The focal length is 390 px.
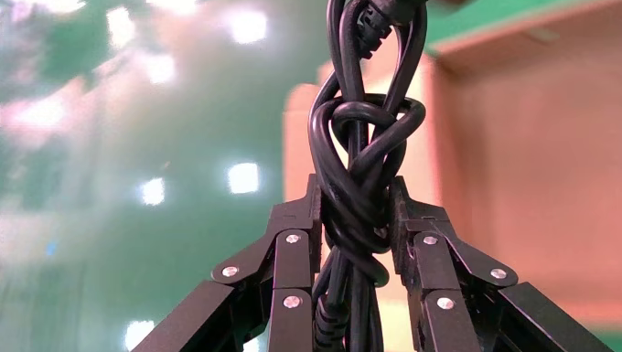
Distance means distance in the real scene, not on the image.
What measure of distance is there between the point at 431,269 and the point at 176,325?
6.4 cm

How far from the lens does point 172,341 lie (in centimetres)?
8.5

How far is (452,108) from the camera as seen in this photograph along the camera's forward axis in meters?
0.405

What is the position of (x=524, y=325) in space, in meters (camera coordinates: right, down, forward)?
(0.050, 0.035, 0.090)

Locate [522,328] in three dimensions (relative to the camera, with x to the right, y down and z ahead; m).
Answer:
(0.050, 0.036, 0.092)

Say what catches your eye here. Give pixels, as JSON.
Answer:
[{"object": "power cord", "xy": [361, 192]}]

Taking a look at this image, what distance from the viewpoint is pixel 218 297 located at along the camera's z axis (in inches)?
3.81

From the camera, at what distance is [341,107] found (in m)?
0.140

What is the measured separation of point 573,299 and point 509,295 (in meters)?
0.313

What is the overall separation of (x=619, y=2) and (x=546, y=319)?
0.346 meters

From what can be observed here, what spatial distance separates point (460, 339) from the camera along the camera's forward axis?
0.082 meters

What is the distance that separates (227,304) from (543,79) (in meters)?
0.376

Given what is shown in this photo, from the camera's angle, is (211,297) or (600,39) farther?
(600,39)

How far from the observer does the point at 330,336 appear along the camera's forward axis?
15.0 cm

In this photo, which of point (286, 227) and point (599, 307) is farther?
point (599, 307)

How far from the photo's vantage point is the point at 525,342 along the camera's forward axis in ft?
0.300

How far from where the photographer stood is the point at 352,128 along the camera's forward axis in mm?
145
